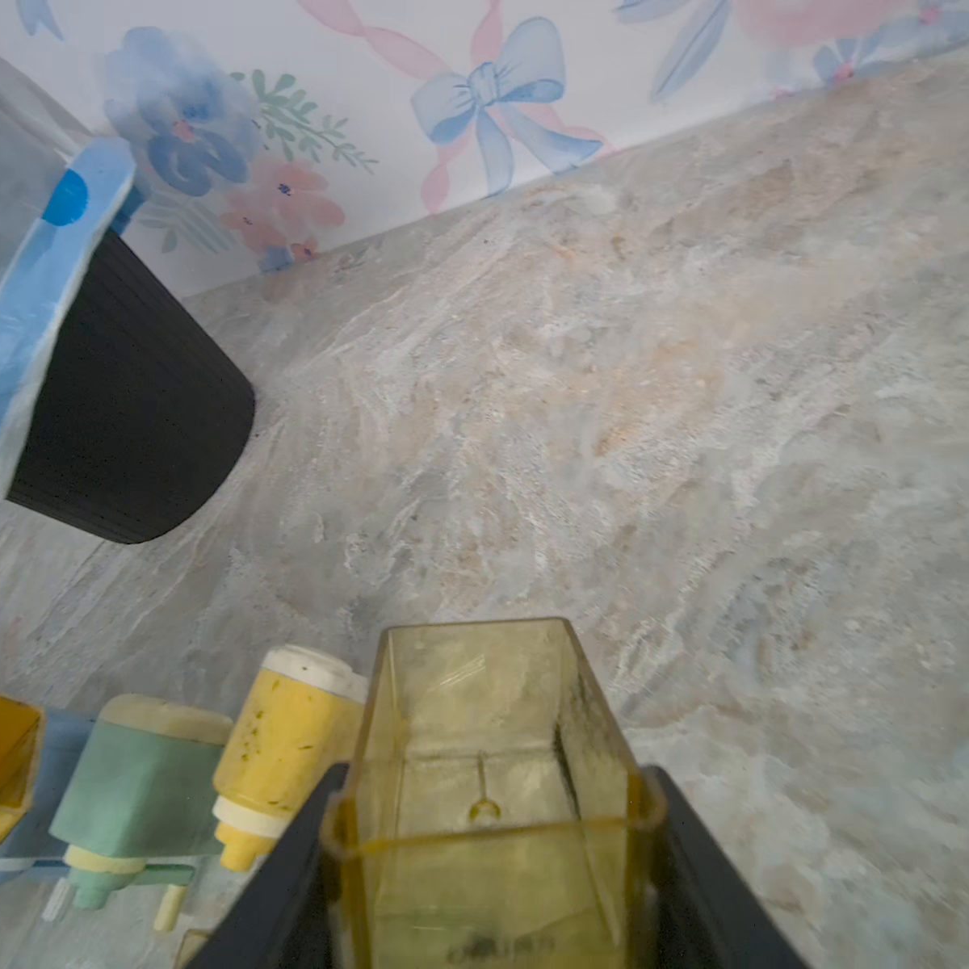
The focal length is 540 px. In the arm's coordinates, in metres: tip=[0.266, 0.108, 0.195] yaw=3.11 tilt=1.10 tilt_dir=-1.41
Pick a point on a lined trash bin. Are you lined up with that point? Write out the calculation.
Lined trash bin: pixel (121, 401)
Spot straight below the gripper: (663, 850)
Gap right in the picture ≈ -0.323 m
Gap up in the picture ≈ 0.250 m
Picture right, in the arm's axes = (cos(yaw), sin(yaw)) = (cos(3.11), sin(3.11)) = (-1.000, 0.032)
Picture up, in the arm's axes = (-sin(yaw), cos(yaw)) = (-0.032, -1.000)
Move = gap right · picture right + gap up · picture up = -0.323 · (-1.000, 0.032) + 0.250 · (-0.032, -1.000) = (0.315, -0.260) m
New position = tip + move = (0.266, 0.108) + (0.315, -0.260) = (0.581, -0.152) m
Length of the move = √(0.315² + (-0.260)²) = 0.408 m
Lined up (within 0.02 m)? 0.408 ≥ 0.02, so no
